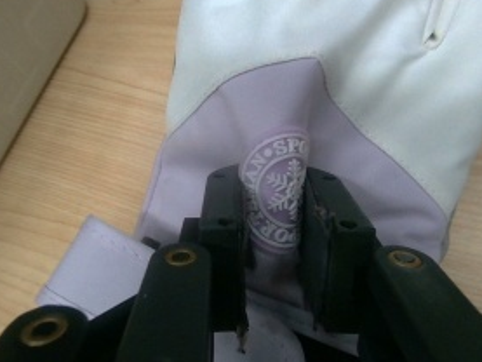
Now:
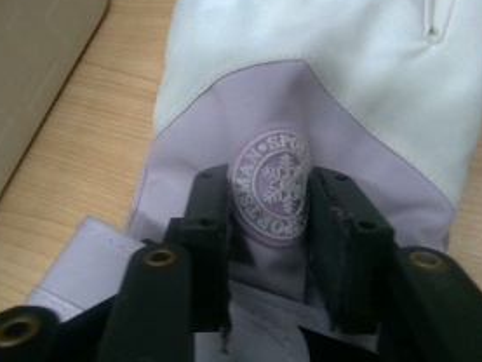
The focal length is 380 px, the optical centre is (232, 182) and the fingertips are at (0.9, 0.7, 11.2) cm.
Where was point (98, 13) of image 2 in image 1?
[75, 20]
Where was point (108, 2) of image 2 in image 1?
[86, 10]
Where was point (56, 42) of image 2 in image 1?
[35, 48]
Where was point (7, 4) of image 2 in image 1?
out of view
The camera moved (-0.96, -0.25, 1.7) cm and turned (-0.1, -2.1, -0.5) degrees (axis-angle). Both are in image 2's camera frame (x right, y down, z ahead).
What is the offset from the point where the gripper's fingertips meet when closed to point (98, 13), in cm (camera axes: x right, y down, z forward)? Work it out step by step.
Same point in image 1: (75, 20)
Lens distortion: small
Without the rotation = (75, 20) rotated by (0.1, 2.1, 0.5) degrees = (92, 20)
Disparity in y = 20 − 13 = 7 px, too small to triangulate
Depth ≈ 23.3 cm
Right of the camera ≈ -8.3 cm
Down from the camera ≈ -10.5 cm
Offset = (right, down, depth) − fingertips = (-8.3, -10.5, 23.3) − (0.9, 0.7, 11.2) = (-9.2, -11.2, 12.1) cm
Between the fingers? no
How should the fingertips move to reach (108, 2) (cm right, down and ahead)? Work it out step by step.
Same point in image 1: (86, 10)
Lens distortion: small
Without the rotation = (86, 10) rotated by (0.1, 2.1, 0.5) degrees = (103, 10)
Disparity in y = 10 − 2 = 8 px, too small to triangulate
Depth ≈ 24.7 cm
Right of the camera = (x − centre x) × depth ÷ focal length = (108 − 232) × 24.7 ÷ 380 = -8.1 cm
Down from the camera = (y − centre y) × depth ÷ focal length = (2 − 182) × 24.7 ÷ 380 = -11.7 cm
Offset = (right, down, depth) − fingertips = (-8.1, -11.7, 24.7) − (0.9, 0.7, 11.2) = (-9.0, -12.4, 13.5) cm
Between the fingers? no
